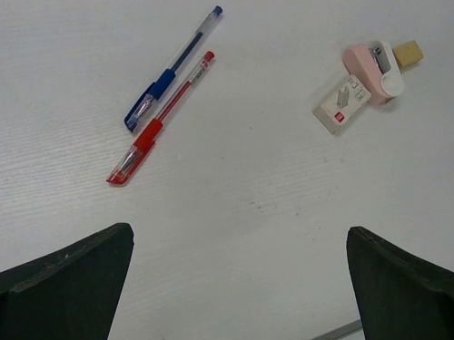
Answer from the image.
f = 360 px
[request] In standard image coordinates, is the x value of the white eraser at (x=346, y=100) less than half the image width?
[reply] no
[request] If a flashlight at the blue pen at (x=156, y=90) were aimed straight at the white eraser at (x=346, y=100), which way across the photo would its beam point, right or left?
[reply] right
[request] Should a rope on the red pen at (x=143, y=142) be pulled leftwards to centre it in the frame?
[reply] no
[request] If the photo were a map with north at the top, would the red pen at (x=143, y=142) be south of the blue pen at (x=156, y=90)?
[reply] yes
